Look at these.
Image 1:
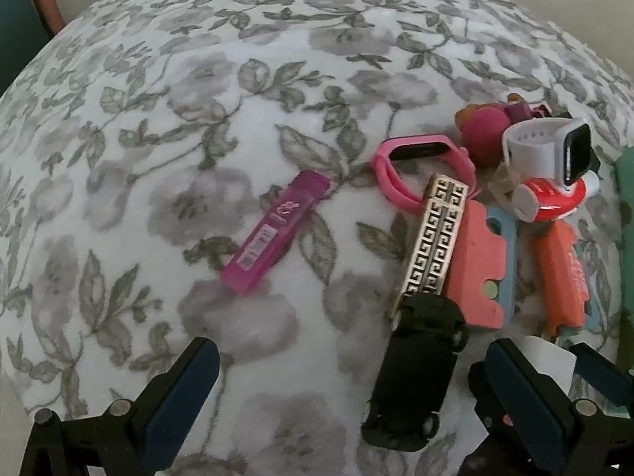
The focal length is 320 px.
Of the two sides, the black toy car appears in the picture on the right.
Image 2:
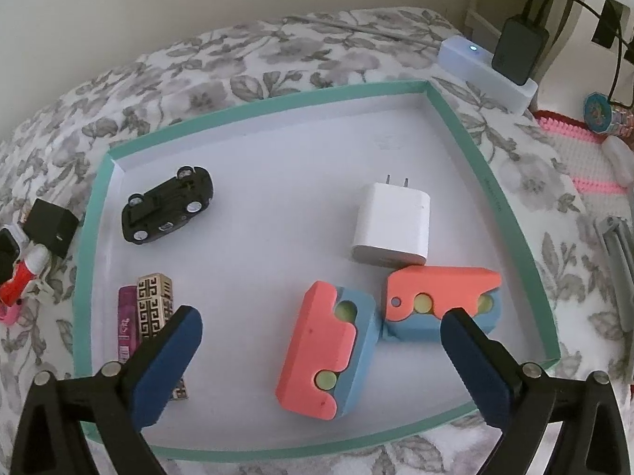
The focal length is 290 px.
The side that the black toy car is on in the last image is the left.
